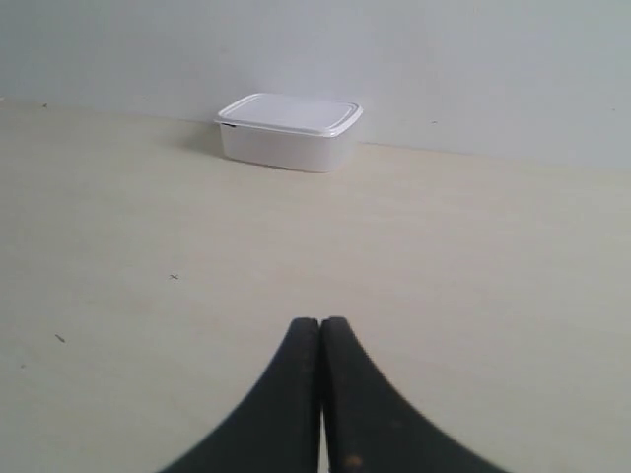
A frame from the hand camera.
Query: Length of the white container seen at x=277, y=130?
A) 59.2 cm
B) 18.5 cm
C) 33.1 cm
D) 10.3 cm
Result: B) 18.5 cm
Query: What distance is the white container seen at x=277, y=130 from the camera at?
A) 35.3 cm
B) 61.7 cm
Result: B) 61.7 cm
